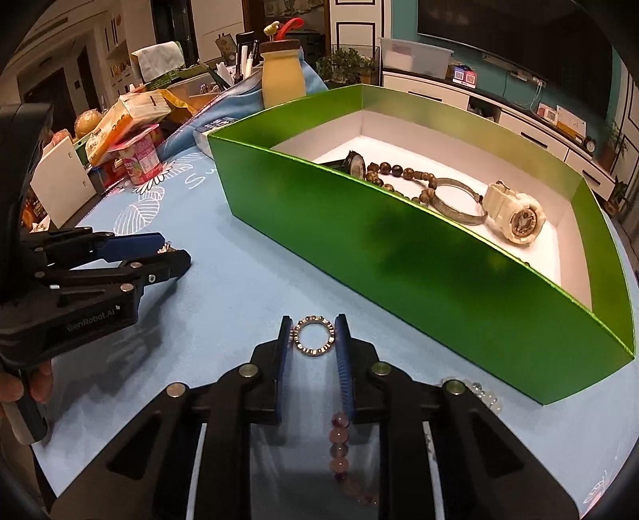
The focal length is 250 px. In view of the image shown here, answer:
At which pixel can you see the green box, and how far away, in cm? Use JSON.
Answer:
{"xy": [399, 244], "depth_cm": 9.5}

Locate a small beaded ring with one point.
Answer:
(314, 335)

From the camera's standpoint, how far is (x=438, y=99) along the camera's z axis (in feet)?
3.986

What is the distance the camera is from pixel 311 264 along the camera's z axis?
0.158m

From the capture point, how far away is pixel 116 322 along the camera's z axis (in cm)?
8.0

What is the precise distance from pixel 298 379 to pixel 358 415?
0.053 metres

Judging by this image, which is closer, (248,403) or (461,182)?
(248,403)

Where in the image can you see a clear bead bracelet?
(485, 393)

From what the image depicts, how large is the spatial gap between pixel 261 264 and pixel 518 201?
20.0 centimetres

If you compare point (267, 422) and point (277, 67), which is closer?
point (267, 422)

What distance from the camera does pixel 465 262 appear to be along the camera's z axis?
0.252ft

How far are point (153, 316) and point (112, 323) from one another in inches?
2.38

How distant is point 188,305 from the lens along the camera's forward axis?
5.56 inches

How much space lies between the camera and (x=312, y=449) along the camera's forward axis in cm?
8.9

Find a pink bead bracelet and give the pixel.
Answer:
[340, 447]

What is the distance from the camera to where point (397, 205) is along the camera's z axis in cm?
8.3

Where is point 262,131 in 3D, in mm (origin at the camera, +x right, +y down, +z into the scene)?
(-42, -103, 174)

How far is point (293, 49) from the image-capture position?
0.256 meters

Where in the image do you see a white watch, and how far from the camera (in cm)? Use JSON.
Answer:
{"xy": [515, 211], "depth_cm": 14.1}

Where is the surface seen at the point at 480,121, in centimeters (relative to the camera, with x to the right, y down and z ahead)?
(16.4, -13.8, 17.5)

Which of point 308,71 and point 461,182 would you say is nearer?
point 461,182

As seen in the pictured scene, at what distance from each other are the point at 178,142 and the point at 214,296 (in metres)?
0.279
